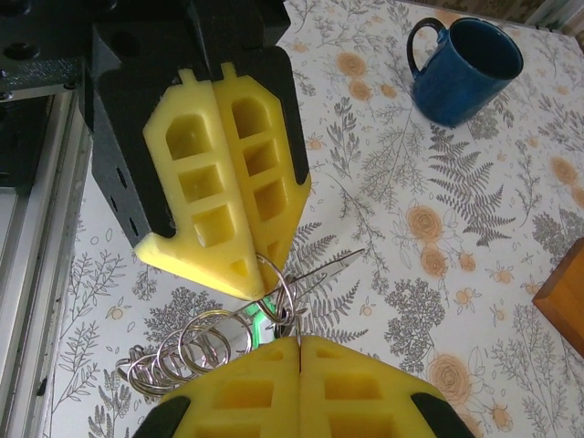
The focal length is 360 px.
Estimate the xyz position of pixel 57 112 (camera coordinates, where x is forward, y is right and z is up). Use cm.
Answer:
(32.3, -21.7, 9.7)

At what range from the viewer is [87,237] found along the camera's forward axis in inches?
11.13

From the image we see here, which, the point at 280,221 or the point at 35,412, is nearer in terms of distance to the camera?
the point at 280,221

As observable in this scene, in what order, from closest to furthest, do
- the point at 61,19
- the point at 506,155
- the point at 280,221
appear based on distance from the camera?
the point at 61,19 < the point at 280,221 < the point at 506,155

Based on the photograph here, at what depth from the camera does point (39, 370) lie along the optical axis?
0.246m

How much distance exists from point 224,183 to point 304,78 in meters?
0.353

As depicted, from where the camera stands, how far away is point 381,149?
0.394 meters

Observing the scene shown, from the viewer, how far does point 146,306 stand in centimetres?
27.3

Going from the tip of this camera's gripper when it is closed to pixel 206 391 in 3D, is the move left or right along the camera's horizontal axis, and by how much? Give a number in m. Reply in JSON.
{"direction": "left", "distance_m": 0.018}

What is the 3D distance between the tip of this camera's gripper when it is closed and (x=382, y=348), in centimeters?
23.6

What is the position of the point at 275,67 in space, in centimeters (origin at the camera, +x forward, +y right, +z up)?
(9.9, -0.5, 4.2)

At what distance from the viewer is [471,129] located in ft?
1.456

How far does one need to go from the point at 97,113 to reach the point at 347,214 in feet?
0.935

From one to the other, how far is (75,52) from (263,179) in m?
0.056

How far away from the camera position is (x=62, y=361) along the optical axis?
0.245 metres

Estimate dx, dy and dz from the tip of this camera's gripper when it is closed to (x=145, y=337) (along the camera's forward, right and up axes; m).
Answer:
(0.170, -0.112, -0.053)

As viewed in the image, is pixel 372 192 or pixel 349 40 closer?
pixel 372 192

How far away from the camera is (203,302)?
0.284 metres

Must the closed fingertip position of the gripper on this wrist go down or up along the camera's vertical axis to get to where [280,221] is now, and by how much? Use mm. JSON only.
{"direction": "up", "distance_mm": 35}

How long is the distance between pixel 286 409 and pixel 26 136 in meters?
0.342

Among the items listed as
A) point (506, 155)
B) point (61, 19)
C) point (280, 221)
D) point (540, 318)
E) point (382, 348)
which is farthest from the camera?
point (506, 155)

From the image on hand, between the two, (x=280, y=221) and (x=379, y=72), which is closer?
(x=280, y=221)

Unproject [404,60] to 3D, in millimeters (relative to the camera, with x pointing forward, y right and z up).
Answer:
(467, 145, 208)

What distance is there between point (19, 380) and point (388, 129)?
15.78 inches

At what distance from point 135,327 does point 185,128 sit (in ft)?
0.735

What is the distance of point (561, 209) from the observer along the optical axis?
42.5cm

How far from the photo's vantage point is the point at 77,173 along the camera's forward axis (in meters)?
0.308
